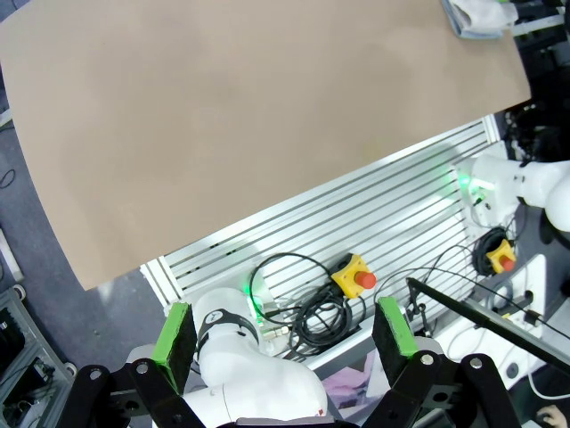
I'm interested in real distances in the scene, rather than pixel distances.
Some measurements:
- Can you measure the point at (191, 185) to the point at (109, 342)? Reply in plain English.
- Approximately 1327 mm.
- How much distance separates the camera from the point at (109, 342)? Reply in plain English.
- Looks like 1411 mm.
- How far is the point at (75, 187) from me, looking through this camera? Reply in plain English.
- About 491 mm from the camera.
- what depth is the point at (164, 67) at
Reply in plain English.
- Depth: 490 mm.
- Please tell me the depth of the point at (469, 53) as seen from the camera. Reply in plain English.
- Estimated at 611 mm.
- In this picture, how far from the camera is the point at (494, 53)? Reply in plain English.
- Roughly 628 mm from the viewpoint.
